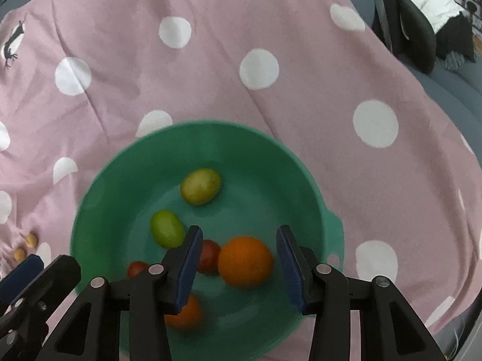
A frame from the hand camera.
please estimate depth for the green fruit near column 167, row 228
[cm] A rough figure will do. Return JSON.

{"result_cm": 18}

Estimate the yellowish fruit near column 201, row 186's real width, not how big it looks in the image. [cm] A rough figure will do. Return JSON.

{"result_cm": 4}

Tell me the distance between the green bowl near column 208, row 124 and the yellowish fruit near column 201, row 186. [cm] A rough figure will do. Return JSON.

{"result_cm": 6}

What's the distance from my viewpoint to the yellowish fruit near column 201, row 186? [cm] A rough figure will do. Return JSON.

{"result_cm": 20}

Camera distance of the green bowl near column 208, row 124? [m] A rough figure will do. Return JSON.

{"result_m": 0.19}

